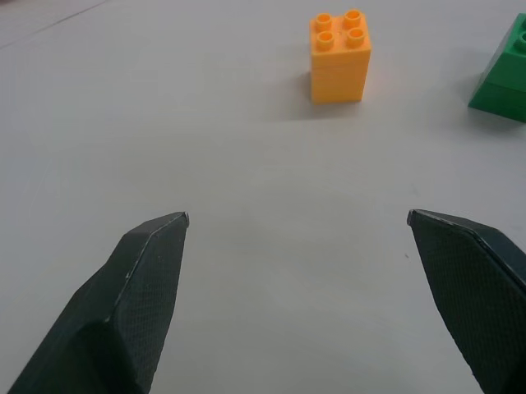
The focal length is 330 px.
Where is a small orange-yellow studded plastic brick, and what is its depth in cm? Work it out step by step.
Location: (340, 43)
Edge pixels: (340, 16), (341, 101)
Apparent span = √((341 - 340)² + (101 - 16)²) = 85 px
True span ≈ 4.6 cm
Depth = focal length × true span / apparent span = 330 × 4.6 / 85 = 17.9 cm
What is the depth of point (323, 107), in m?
0.194
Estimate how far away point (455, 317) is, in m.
0.076
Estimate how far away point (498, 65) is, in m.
0.153
